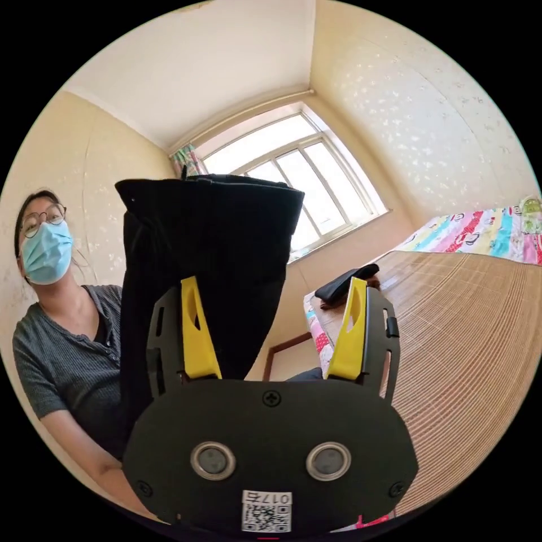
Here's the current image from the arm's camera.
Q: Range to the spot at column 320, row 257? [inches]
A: Depth: 68.3 in.
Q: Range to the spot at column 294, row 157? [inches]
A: Depth: 71.2 in.
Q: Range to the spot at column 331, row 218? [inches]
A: Depth: 72.9 in.
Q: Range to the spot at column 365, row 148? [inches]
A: Depth: 56.3 in.
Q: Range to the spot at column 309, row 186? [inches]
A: Depth: 72.4 in.
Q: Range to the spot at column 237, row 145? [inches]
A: Depth: 74.3 in.
